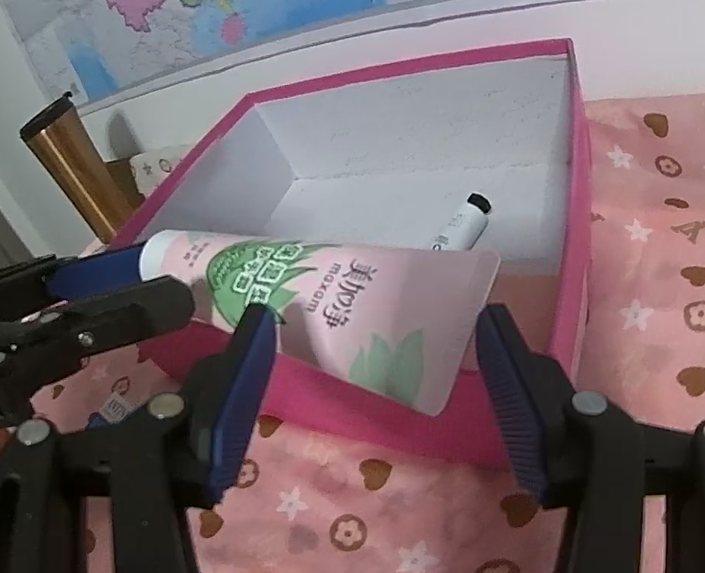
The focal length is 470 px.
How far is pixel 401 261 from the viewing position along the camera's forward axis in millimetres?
132

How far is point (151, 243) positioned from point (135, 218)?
0.149 m

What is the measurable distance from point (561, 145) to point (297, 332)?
0.901 feet

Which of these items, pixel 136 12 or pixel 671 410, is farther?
pixel 136 12

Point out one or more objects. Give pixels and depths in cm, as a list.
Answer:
- peach tube [524, 288]: 19.9 cm
- box [574, 178]: 17.3 cm
- copper cylinder [73, 163]: 48.9 cm

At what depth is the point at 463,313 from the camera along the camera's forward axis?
12.2cm

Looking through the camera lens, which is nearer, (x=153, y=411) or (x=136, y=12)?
(x=153, y=411)

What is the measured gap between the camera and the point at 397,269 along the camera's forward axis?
0.132 m

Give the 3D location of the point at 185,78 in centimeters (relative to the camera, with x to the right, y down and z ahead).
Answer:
(-19.6, -23.1, 47.3)

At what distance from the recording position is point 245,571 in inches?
8.59

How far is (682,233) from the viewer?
0.828 feet

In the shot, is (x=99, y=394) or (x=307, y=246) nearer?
(x=307, y=246)

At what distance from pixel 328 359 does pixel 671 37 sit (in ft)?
1.025

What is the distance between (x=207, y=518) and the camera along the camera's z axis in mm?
250

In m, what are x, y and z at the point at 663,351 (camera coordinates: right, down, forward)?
(0.164, 0.042, 0.209)

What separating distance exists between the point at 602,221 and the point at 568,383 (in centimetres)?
24.2

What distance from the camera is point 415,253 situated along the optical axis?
0.436 feet

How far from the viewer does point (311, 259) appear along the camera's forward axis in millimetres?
147
